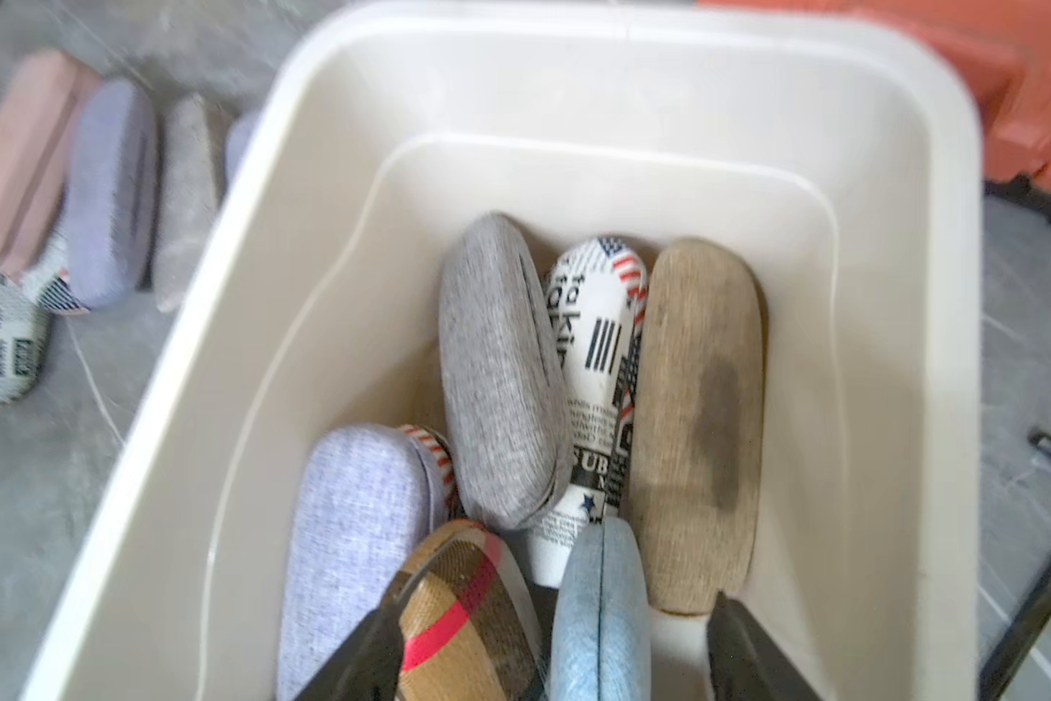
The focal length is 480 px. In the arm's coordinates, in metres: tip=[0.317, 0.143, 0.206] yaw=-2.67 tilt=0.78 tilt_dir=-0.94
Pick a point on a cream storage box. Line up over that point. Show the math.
Cream storage box: pixel (899, 242)
Going straight down, the gripper lands at: (574, 592)
Gap right in the image ≈ 0.101 m
Gap up in the image ≈ 0.094 m
Image right, in the arm's axes = (cos(yaw), sin(yaw)) = (cos(-2.67), sin(-2.67)) = (-0.891, -0.454)
Image up, in the arm's axes = (-sin(yaw), cos(yaw)) = (0.454, -0.891)
Move = gap right × image right + gap up × image up = 0.101 × (-0.891, -0.454) + 0.094 × (0.454, -0.891) = (-0.047, -0.130) m
Goal = tip + move = (0.317, 0.143) + (-0.047, -0.130) = (0.270, 0.013) m
Distance to move = √((-0.047)² + (-0.130)²) = 0.138 m
Lined up to begin with (within 0.02 m)? 0.138 ≥ 0.02, so no
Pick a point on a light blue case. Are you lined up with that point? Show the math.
Light blue case: pixel (598, 663)
Going straight down, the gripper lands at: (574, 592)
Gap right in the image ≈ 0.008 m
Gap up in the image ≈ -0.018 m
Image right, in the arm's axes = (cos(yaw), sin(yaw)) = (cos(-2.67), sin(-2.67)) = (-0.891, -0.454)
Image up, in the arm's axes = (-sin(yaw), cos(yaw)) = (0.454, -0.891)
Move = gap right × image right + gap up × image up = 0.008 × (-0.891, -0.454) + (-0.018) × (0.454, -0.891) = (-0.015, 0.012) m
Goal = tip + move = (0.317, 0.143) + (-0.015, 0.012) = (0.302, 0.155) m
Distance to move = √((-0.015)² + 0.012²) = 0.019 m
Lined up (within 0.02 m)? 0.019 < 0.02, so yes
